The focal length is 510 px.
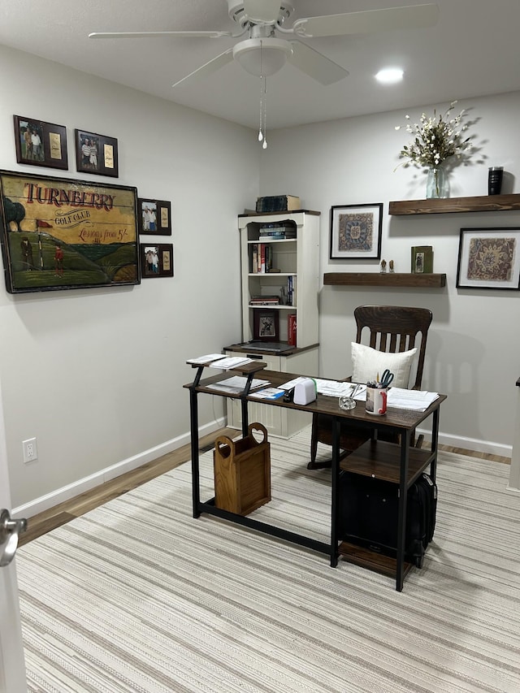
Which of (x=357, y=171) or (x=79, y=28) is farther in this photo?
(x=357, y=171)

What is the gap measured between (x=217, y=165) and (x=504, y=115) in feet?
6.97

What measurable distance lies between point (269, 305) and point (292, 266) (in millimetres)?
432

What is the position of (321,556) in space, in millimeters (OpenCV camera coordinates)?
(310, 1063, 2592)

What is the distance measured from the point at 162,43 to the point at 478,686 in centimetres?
311

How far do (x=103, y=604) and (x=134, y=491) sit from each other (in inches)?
42.7

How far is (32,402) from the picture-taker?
9.68 ft

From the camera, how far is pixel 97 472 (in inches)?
134

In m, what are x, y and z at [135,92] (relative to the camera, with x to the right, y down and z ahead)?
(-0.82, -1.68, 3.39)

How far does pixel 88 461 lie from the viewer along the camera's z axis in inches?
131

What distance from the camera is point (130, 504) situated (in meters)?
3.15

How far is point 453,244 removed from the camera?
3820mm

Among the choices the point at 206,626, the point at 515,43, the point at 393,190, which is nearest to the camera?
the point at 206,626

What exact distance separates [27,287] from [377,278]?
253 centimetres

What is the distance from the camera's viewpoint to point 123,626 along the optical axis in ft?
6.94

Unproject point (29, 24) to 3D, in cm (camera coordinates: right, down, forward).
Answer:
(-107, -150, 239)

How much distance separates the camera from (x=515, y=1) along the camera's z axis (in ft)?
7.11

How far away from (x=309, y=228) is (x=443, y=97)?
134 centimetres

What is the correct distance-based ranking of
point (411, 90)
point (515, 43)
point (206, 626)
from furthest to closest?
1. point (411, 90)
2. point (515, 43)
3. point (206, 626)

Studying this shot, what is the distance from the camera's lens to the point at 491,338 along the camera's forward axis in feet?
12.3

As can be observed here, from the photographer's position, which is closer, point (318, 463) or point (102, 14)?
point (102, 14)

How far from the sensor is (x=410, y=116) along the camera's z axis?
3842 mm
